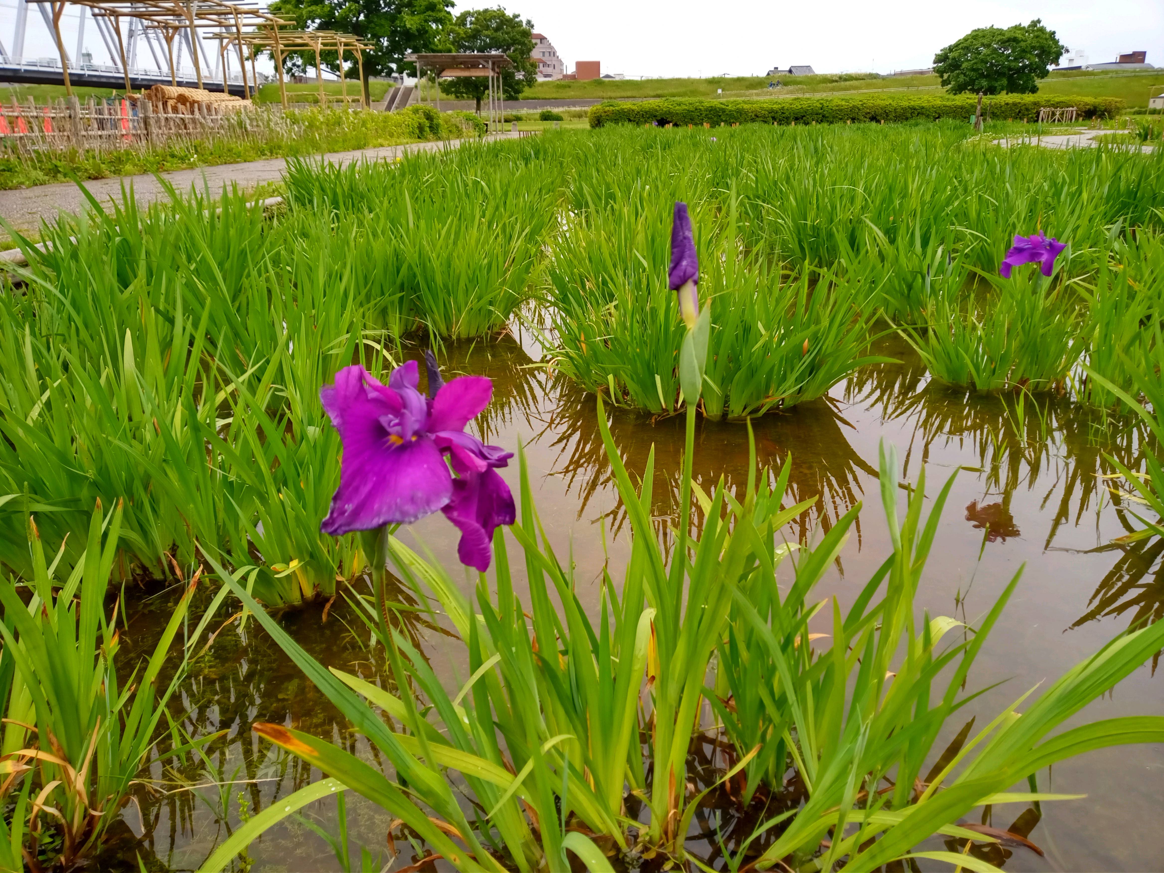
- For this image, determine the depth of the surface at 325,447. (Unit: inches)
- Maybe 55.3 in.
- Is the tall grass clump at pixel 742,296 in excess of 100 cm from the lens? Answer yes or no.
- yes
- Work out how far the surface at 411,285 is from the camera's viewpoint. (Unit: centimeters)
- The surface at 411,285 sits about 223.2 cm away.
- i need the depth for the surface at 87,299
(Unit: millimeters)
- 1638 mm or so.
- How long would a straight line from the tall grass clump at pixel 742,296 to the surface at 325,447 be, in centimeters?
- Just about 93.1 cm.
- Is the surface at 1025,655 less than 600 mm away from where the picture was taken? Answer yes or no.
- no
